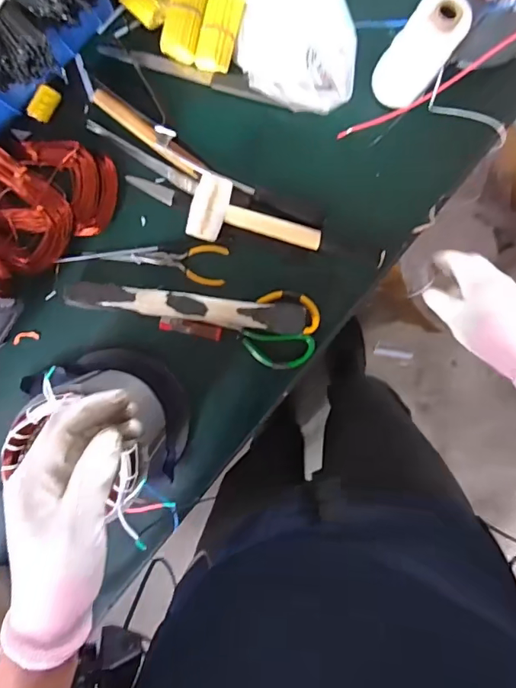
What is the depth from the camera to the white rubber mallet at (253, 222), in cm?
63.0
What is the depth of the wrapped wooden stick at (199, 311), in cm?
63.8
